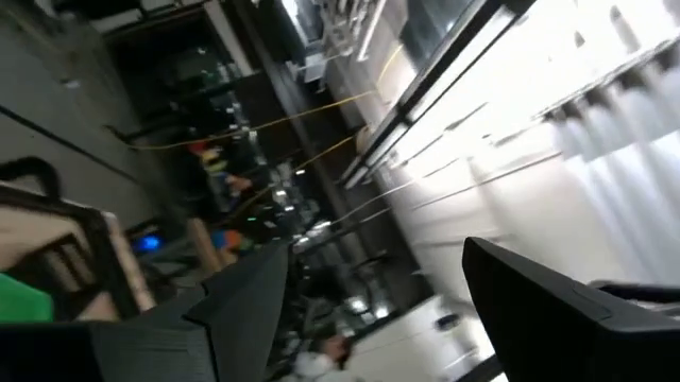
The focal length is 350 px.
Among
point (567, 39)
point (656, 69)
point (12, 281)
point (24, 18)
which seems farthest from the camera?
point (24, 18)

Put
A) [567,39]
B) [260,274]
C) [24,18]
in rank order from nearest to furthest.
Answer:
[260,274] < [567,39] < [24,18]

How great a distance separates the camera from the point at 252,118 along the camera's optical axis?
14.901ft

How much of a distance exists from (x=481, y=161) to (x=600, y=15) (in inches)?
57.82

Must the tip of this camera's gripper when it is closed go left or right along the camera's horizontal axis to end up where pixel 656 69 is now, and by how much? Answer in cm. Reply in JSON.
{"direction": "right", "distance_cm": 126.4}

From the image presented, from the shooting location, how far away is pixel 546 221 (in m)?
2.465

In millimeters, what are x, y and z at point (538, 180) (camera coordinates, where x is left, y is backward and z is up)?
(-1357, -2387, 94)

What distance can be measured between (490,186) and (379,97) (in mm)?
1769

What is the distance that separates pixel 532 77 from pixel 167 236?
2.596 m

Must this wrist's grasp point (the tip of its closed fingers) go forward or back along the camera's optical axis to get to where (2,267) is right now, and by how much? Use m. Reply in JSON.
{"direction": "forward", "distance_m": 0.350}

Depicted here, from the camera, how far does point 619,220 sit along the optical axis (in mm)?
1752

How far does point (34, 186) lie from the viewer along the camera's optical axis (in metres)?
0.597

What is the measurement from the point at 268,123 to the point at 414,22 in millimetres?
2678

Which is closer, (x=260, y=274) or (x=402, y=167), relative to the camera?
(x=260, y=274)

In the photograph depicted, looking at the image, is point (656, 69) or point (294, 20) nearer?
point (656, 69)

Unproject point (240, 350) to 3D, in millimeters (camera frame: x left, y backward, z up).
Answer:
(22, -72, -33)

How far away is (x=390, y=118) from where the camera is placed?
105.88 inches

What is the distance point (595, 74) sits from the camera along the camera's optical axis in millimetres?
1566

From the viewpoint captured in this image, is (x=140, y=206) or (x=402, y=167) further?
(x=402, y=167)

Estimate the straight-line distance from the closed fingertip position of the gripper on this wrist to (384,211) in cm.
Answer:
473.5

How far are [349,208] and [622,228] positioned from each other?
10.626 ft

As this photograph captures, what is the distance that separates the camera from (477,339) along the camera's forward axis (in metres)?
4.223

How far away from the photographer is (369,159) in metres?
3.569

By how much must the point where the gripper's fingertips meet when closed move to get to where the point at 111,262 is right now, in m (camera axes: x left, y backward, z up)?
(0.499, -0.607, -0.125)

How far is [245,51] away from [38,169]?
4539 mm

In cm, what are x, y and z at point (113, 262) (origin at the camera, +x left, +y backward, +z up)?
(49.0, -72.6, -14.6)

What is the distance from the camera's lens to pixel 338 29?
3944 mm
